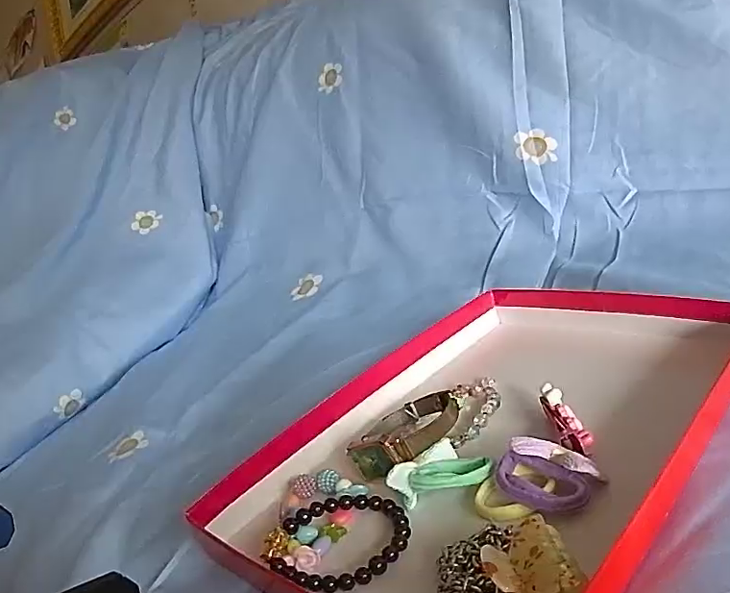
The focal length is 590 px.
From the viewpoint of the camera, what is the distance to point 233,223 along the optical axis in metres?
0.924

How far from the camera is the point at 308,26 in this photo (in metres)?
0.829

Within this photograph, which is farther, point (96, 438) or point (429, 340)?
point (96, 438)

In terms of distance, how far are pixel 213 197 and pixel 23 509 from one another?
0.588 m

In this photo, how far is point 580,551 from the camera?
0.656 feet

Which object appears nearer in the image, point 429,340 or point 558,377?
point 558,377

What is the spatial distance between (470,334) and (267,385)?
0.625 feet

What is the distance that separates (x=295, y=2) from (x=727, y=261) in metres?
0.911

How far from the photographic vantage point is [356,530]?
267 millimetres

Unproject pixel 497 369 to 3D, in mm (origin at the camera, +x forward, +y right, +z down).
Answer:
(381, 87, 48)

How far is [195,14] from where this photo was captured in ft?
4.117

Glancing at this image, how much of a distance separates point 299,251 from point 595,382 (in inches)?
21.71

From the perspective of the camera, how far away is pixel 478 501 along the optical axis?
0.821ft

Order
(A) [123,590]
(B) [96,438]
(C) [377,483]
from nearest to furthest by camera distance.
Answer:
(A) [123,590] < (C) [377,483] < (B) [96,438]

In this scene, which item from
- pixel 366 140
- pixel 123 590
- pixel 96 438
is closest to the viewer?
pixel 123 590

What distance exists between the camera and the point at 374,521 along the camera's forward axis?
0.270 metres

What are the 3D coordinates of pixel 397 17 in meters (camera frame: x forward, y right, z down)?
(0.720, 0.017, -0.369)

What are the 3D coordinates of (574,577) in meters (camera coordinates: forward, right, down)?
(0.162, 0.065, 0.088)

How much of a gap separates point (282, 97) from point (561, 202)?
46.7 cm

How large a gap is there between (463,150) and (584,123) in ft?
0.453

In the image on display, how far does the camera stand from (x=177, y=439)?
1.628ft

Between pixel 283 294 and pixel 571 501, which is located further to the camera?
pixel 283 294

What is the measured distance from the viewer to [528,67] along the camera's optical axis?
2.063ft
